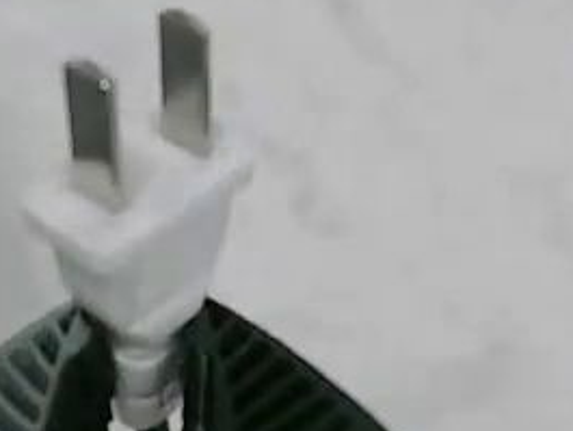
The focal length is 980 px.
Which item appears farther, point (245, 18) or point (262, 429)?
point (245, 18)

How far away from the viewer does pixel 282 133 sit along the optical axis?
210 millimetres

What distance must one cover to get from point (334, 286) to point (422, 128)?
4.1 centimetres

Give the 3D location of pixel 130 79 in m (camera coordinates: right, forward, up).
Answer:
(-0.034, 0.210, 0.030)

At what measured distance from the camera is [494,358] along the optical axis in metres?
0.23

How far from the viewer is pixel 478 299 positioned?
222 mm

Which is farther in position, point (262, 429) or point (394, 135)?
point (394, 135)

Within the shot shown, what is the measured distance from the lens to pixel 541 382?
9.00 inches

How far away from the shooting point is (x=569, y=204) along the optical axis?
0.701 ft

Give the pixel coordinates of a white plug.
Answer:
(135, 217)

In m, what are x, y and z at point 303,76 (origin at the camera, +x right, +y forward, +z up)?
(0.004, 0.206, 0.029)

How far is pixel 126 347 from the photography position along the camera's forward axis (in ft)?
0.40

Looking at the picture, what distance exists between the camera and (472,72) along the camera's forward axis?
20.4cm

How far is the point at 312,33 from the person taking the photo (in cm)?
20.3
